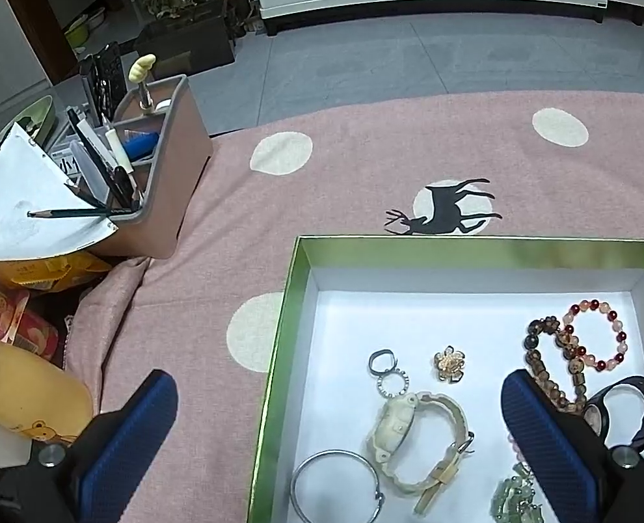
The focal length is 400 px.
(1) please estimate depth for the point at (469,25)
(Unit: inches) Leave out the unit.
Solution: 55.7
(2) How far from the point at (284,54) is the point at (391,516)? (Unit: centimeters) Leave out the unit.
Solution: 159.2
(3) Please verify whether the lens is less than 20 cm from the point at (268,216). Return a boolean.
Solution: False
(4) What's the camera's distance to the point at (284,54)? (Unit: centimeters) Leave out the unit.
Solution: 144.8
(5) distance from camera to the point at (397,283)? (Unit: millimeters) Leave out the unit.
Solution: 292
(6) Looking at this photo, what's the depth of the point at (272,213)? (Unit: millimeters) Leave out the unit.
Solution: 378
